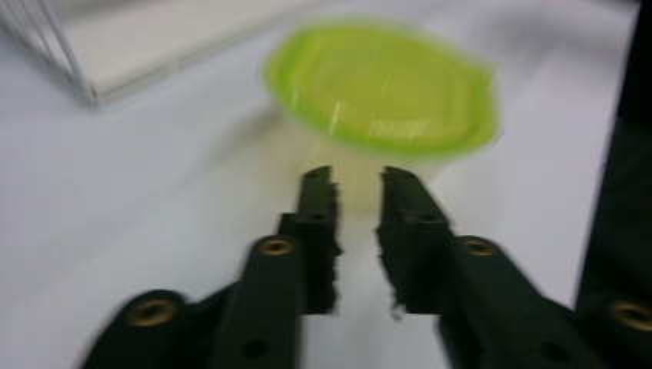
Which one is less deep in the scene, point 426,249 or point 145,125?
Point 426,249.
Work out how far point 526,125 is from the camera's viewpoint. I need it in cm.
26.9 cm.
Please report the distance between the lens and point 63,311. I need it in cm.
13.4 cm.
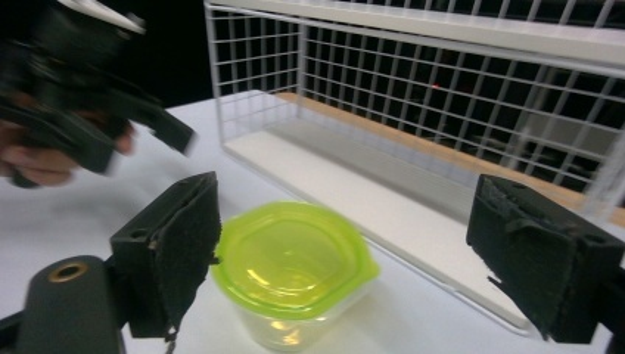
Which one is less deep in the scene, point 277,192 or the green-lidded container at pixel 292,269?
The green-lidded container at pixel 292,269.
Work out how far point 420,298 is from the camera's viewpoint. I need it in cm.
26.1 cm.
Please report the distance between the lens and point 382,160. I need it in cm.
43.4 cm.
